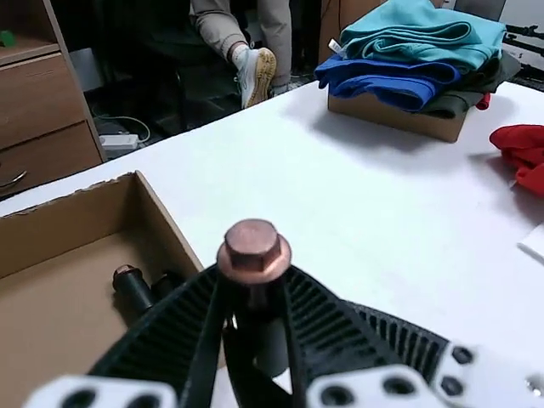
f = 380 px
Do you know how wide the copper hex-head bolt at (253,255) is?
roughly 0.8 inches

